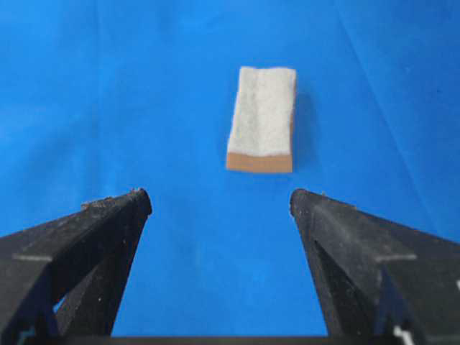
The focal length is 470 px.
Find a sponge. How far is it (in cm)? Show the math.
Location: (261, 118)
Endpoints: (233, 118), (293, 121)
Span in pixels = √((293 - 233)² + (121 - 118)²) = 60 px
Actual span ≈ 5.3 cm
Depth = focal length · actual span / span in pixels = 470 · 5.3 / 60 = 41.5 cm
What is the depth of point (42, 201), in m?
0.41
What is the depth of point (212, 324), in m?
0.34
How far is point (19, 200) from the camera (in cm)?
41.8
